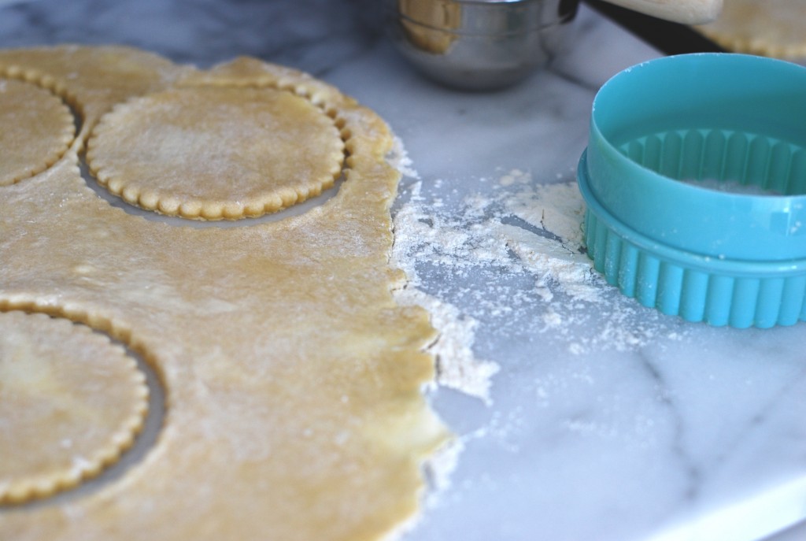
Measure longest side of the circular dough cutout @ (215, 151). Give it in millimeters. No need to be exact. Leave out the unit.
95
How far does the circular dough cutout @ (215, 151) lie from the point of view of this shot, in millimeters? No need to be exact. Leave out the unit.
507
